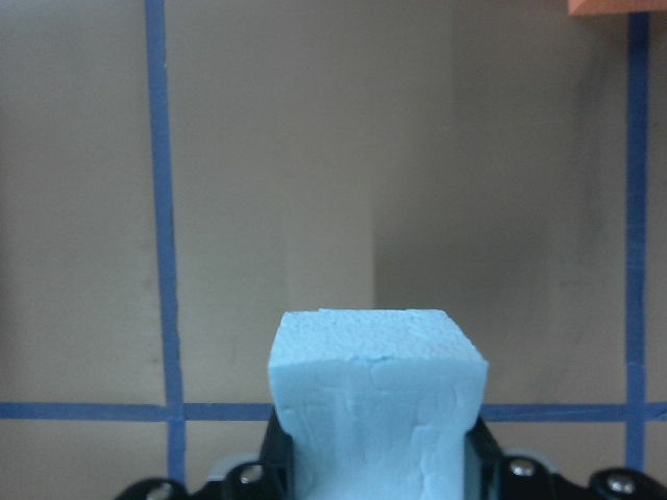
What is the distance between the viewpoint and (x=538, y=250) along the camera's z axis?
24.6 cm

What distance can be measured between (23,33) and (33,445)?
22.6cm

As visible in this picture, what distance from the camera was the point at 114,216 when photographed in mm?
259

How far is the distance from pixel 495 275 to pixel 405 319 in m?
0.111

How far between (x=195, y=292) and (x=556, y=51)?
0.221 metres

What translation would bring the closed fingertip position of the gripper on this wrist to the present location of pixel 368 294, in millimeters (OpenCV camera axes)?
(5, -34, 94)

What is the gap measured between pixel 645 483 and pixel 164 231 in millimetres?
229

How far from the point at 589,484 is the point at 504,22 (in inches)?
8.39

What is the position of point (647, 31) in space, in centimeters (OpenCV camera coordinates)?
(15.2, -10.7, 23.4)

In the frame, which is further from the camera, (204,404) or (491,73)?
(204,404)

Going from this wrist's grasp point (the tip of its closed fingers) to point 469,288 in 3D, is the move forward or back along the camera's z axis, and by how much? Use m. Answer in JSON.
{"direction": "forward", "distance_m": 0.090}

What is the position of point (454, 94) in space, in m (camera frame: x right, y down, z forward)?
(0.060, -0.078, 0.243)

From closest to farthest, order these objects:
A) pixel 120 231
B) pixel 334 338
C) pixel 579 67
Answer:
pixel 334 338 → pixel 579 67 → pixel 120 231

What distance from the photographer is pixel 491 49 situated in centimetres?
24.0

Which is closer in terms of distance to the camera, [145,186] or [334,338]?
[334,338]

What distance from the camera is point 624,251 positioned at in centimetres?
24.3

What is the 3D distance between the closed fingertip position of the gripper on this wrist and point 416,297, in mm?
102

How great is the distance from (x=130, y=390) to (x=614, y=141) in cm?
28.4

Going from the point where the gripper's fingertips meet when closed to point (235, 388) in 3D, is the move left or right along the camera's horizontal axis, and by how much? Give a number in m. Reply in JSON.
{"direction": "left", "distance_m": 0.066}

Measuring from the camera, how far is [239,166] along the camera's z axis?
253 mm

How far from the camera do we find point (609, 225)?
0.243m

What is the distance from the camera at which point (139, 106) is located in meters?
0.254

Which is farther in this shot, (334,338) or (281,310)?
(281,310)

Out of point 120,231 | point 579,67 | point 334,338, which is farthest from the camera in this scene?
point 120,231

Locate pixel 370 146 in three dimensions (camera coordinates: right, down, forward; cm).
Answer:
(1.8, -5.3, 24.8)

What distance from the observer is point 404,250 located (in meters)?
0.251

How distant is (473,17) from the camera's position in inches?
9.42
